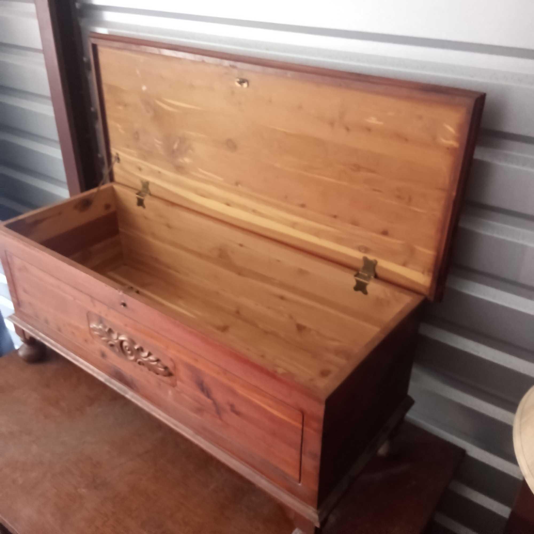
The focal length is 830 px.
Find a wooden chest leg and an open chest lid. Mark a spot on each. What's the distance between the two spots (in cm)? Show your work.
Wooden chest leg: pixel (30, 347), depth ~ 223.7 cm
Open chest lid: pixel (294, 152), depth ~ 195.3 cm
Offset across the image ~ 85.5 cm
Depth offset = 223.7 - 195.3 = 28.4 cm
Straight-line distance = sqrt(offset across the image**2 + depth offset**2) = sqrt(85.5**2 + 28.4**2) = 90.1 cm
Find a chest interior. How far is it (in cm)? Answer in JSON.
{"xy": [226, 279], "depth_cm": 229.2}
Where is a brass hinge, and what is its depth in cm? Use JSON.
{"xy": [365, 275], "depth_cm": 194.1}
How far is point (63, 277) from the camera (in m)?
1.946
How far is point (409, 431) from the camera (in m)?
2.109
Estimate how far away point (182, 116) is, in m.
2.130
